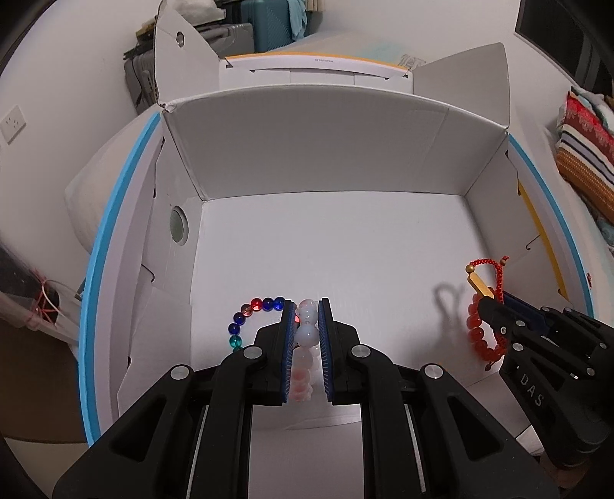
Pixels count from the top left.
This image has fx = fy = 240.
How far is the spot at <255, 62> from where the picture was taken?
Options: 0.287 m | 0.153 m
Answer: 0.287 m
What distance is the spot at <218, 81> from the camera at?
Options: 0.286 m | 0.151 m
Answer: 0.286 m
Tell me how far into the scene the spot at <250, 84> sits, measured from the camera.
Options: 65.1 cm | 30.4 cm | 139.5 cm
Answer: 30.4 cm
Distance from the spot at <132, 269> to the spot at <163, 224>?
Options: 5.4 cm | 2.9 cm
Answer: 5.4 cm
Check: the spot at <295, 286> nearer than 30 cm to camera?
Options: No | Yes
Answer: Yes
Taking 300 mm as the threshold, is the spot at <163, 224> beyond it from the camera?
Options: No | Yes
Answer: No
